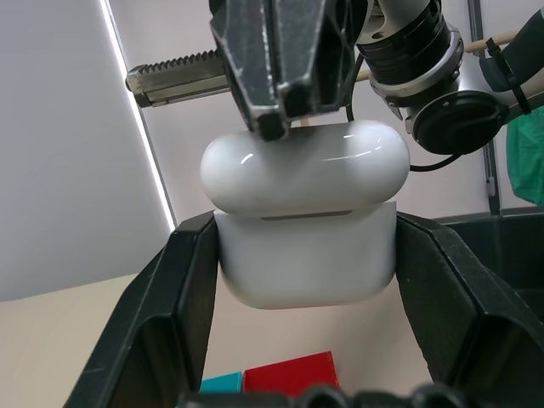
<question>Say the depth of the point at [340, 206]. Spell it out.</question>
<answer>Three inches</answer>
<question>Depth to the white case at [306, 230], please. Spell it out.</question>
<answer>Three inches</answer>
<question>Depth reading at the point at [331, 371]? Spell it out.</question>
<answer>Eleven inches</answer>
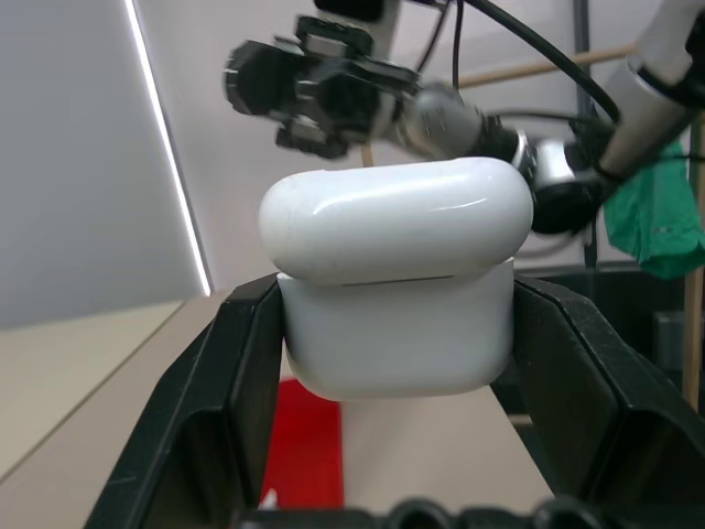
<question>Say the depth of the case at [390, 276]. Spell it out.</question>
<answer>Three inches</answer>
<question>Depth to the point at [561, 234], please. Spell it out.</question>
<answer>Thirteen inches</answer>
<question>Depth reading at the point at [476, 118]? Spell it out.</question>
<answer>Thirteen inches</answer>
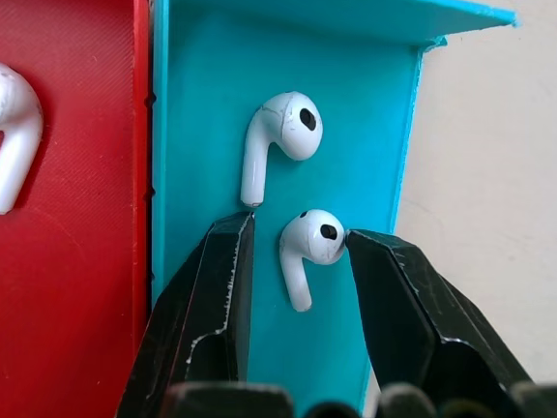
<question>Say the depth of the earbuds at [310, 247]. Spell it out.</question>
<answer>Four inches</answer>
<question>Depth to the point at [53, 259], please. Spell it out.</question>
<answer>Four inches</answer>
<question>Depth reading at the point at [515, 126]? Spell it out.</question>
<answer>Five inches</answer>
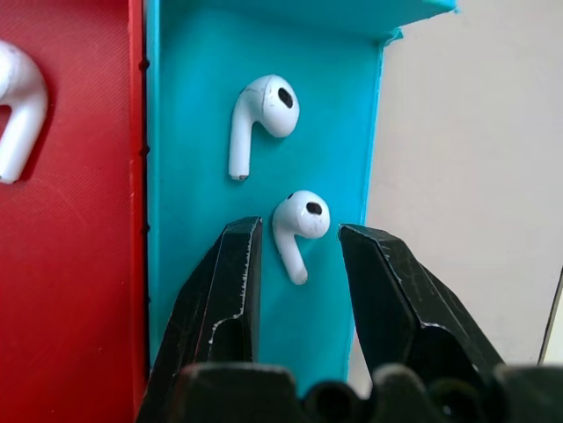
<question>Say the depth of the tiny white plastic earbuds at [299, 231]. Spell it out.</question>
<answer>Four inches</answer>
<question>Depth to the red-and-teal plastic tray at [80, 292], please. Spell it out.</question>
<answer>Four inches</answer>
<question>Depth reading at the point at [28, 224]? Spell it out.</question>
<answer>Four inches</answer>
